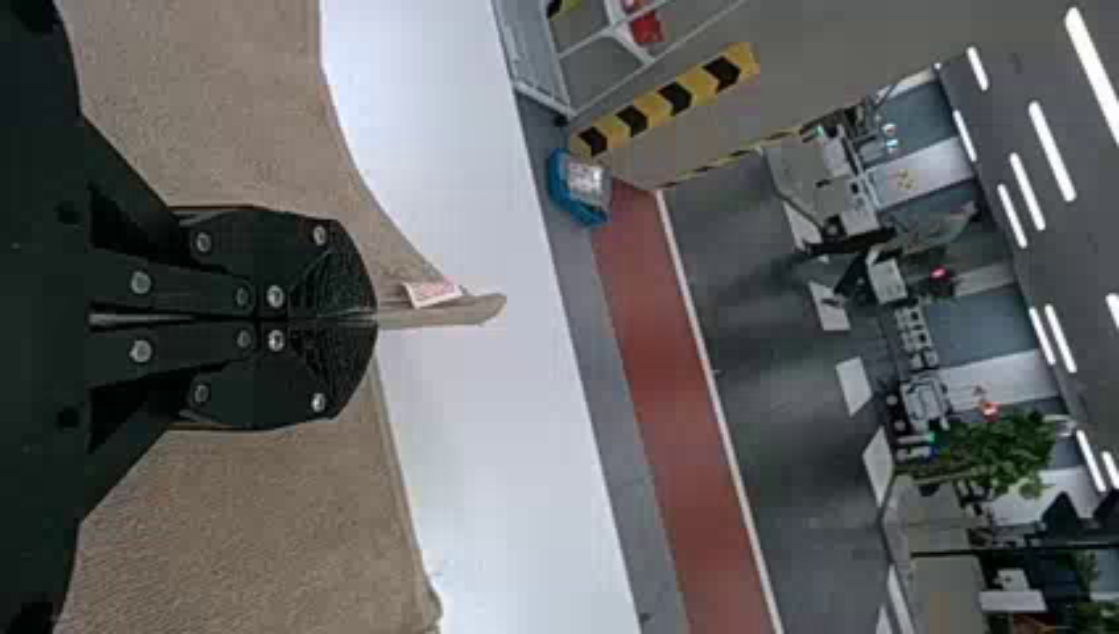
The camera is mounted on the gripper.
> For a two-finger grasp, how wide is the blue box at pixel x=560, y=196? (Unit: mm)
Looks like 270 mm.
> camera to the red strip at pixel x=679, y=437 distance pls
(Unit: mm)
It's about 2640 mm away.
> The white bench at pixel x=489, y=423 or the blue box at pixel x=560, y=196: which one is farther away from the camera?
It's the blue box.
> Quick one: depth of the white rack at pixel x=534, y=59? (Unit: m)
I'd estimate 2.238 m.
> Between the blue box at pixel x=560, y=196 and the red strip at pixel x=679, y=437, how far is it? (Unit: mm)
It's about 1236 mm.
